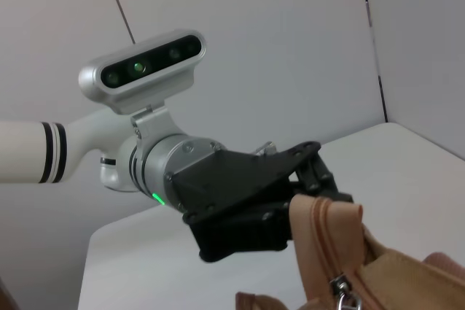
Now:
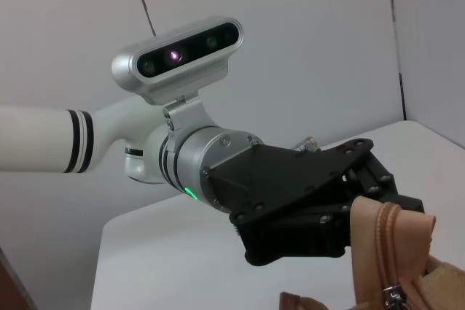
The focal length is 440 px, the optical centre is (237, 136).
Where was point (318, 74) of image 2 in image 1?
[298, 79]
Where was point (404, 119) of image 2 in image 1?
[386, 121]
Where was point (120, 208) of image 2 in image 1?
[106, 217]
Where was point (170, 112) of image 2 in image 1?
[137, 121]
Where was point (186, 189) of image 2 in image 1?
[153, 195]
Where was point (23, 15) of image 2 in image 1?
[3, 29]
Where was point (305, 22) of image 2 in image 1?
[283, 29]
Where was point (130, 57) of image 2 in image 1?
[93, 70]
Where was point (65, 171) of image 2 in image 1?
[40, 181]
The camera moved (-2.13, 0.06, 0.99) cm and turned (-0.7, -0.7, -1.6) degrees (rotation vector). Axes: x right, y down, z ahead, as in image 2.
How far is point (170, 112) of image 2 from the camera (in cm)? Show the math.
Same point in image 1: (137, 121)
Lens distortion: small
Without the rotation = (137, 121) rotated by (0.7, 0.7, 1.6) degrees = (143, 113)
Disparity in x = 143 - 170 = -27 px
Pixels from centre = 143 - 237 = -94 px
Depth = (focal length * move right - pixels from centre * move ahead) / disparity = (440 * (-2.13) - (-94) * 0.99) / (-27) = (-937.2 - (-93.06)) / (-27) = -844.14 / (-27) = 31.3 cm
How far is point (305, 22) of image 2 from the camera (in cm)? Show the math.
Same point in image 1: (283, 29)
Lens distortion: small
Without the rotation = (283, 29) rotated by (0.7, 0.7, 1.6) degrees = (292, 25)
Disparity in x = 292 - 305 = -13 px
Pixels from centre = 292 - 237 = 55 px
Depth = (focal length * move right - pixels from centre * move ahead) / disparity = (440 * (-2.13) - 55 * 0.99) / (-13) = (-937.2 - 54.45) / (-13) = -991.65 / (-13) = 76.3 cm
